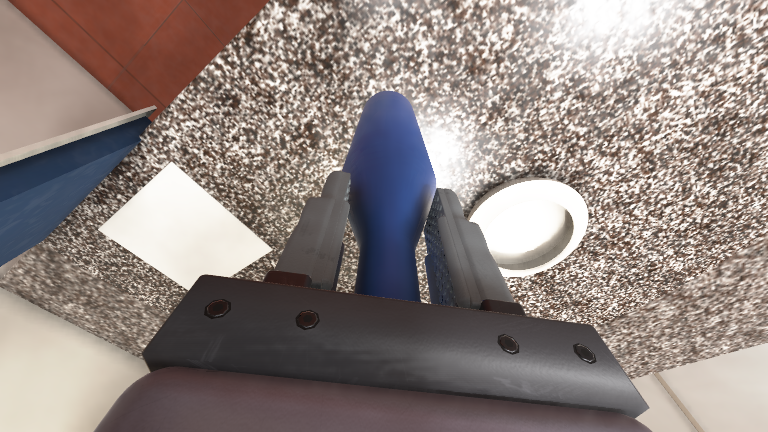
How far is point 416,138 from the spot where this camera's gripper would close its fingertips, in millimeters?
60

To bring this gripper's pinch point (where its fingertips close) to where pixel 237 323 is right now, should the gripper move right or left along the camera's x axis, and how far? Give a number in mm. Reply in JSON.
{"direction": "left", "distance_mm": 31}

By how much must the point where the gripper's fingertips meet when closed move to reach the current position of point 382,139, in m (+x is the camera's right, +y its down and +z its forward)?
(-0.004, -0.037, 0.014)

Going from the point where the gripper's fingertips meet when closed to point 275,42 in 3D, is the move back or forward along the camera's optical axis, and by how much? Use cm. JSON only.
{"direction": "forward", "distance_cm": 32.4}

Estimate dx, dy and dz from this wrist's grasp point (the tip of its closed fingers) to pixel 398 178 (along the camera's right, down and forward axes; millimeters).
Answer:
(4, -12, -10)

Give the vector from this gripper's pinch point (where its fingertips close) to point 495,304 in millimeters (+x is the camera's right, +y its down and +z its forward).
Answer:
(29, 32, -70)

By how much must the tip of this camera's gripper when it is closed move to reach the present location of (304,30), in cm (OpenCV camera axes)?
(-13.1, -29.3, 31.4)

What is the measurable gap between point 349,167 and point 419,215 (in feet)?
0.17

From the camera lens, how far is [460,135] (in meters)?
0.56

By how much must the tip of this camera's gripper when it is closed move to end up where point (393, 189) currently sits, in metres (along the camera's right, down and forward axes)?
(0.002, -0.006, -0.016)

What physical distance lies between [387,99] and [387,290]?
22.3cm

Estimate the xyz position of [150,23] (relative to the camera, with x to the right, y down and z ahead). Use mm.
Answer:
(-986, -813, 1223)

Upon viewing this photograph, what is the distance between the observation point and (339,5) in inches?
17.68

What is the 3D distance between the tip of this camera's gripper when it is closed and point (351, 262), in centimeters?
60.0

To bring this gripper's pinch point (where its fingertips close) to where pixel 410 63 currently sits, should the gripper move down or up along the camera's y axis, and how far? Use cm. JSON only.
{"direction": "up", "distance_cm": 25.2}

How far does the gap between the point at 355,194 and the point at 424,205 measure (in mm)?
35

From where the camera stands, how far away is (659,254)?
70.5 cm

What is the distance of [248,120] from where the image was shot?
0.55 m

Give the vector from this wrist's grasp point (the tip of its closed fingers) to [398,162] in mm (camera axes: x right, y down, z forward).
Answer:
(5, -21, -2)

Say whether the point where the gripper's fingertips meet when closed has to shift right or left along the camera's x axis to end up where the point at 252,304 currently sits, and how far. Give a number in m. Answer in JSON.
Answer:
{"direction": "left", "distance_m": 0.030}
